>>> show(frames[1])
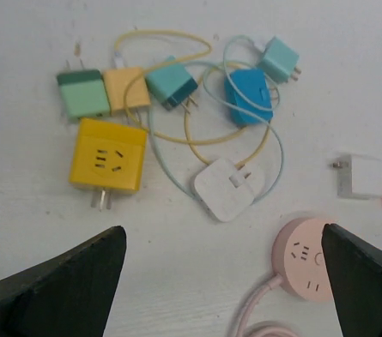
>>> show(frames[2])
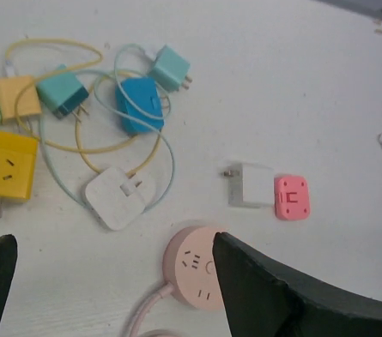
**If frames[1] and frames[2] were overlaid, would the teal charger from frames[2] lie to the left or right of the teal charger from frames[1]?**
Left

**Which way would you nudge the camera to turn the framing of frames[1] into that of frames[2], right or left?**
Right

